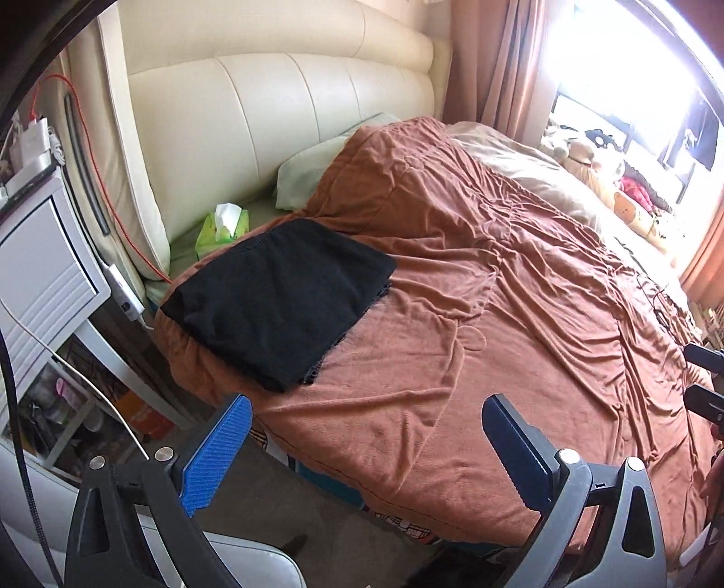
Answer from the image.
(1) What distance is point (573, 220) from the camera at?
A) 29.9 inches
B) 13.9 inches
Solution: A
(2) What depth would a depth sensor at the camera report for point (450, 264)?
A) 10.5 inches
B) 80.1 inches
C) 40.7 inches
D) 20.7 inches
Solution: D
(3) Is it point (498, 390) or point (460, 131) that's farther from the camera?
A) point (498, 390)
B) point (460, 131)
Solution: B
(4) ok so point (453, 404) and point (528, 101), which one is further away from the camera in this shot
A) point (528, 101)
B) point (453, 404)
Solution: A
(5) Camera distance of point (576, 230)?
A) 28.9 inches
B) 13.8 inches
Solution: A
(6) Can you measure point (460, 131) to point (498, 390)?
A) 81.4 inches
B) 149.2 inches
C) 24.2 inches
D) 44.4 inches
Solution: D
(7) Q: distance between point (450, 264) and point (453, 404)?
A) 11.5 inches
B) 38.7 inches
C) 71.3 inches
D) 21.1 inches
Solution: A
